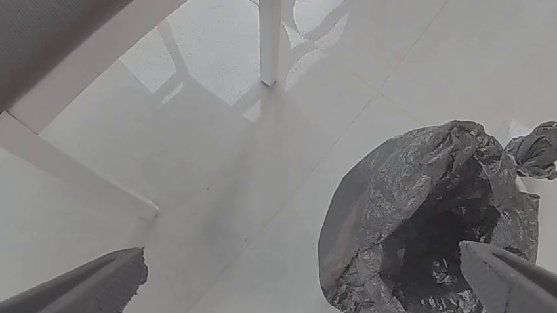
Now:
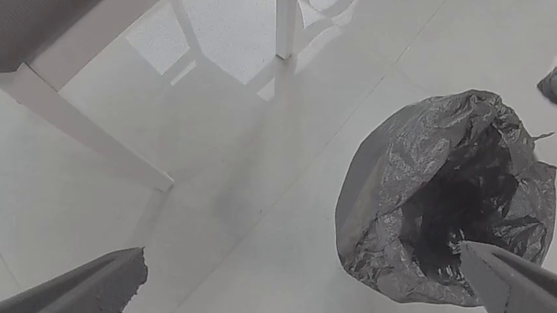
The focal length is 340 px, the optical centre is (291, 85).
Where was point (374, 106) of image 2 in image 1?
[359, 132]
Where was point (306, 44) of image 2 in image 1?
[290, 67]
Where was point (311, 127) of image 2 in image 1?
[296, 154]
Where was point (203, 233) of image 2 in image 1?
[188, 260]
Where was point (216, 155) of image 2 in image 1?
[201, 183]
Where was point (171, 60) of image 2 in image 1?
[161, 80]
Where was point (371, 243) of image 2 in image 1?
[352, 278]
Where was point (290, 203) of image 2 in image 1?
[275, 230]
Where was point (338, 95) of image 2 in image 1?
[323, 121]
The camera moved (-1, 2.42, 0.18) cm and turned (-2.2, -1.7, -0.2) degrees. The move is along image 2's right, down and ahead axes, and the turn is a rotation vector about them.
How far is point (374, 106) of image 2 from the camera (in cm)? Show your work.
In image 1: (359, 132)
Lens distortion: small
Without the rotation = (359, 132) rotated by (2.2, 1.7, 0.2) degrees = (369, 119)
Shift in y = 119 - 106 = 13 px
Pixels from centre = 119 - 85 = 34 px
Depth = (focal length · move down - pixels from centre · move ahead) / shift = (340 · 2.42 - 34 · 0.18) / 13 = (822.8 - 6.12) / 13 = 816.68 / 13 = 62.8 cm
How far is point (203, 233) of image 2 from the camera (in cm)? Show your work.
In image 1: (188, 260)
Lens distortion: too large to triangulate
Depth ≈ 51.6 cm
